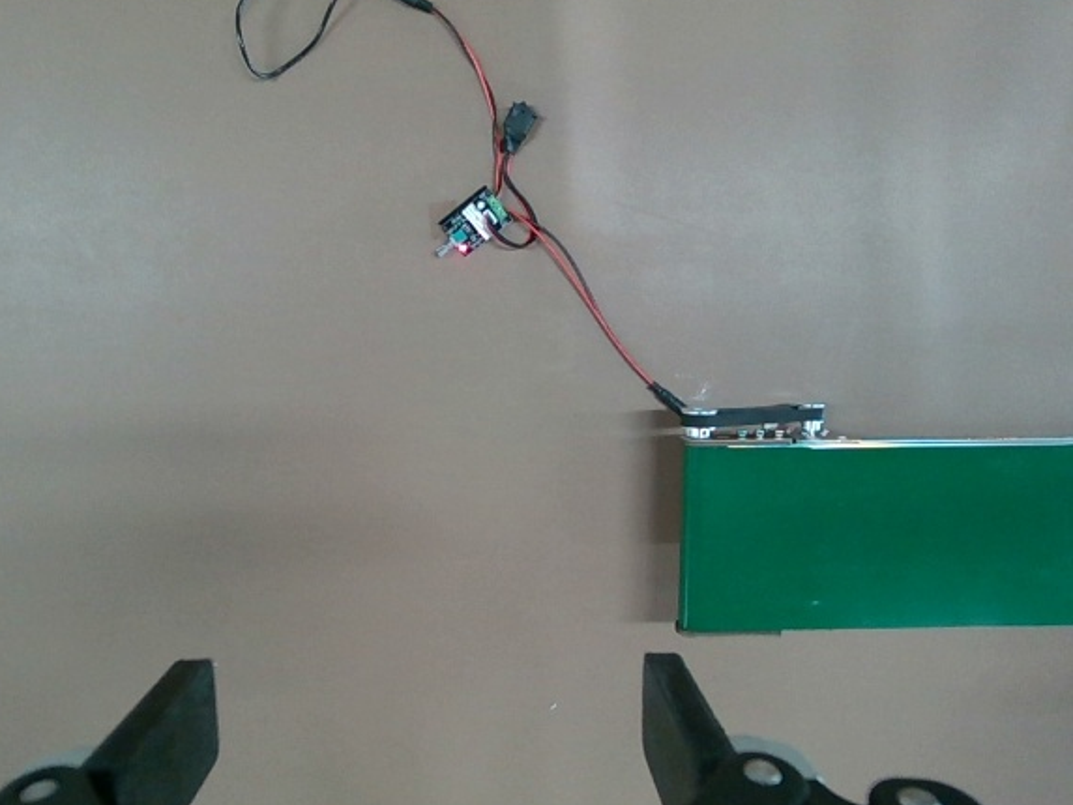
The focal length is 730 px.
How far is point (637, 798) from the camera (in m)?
0.667
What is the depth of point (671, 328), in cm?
61.0
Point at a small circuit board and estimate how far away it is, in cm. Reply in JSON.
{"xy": [480, 214], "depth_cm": 58.5}
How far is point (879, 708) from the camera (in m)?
0.657
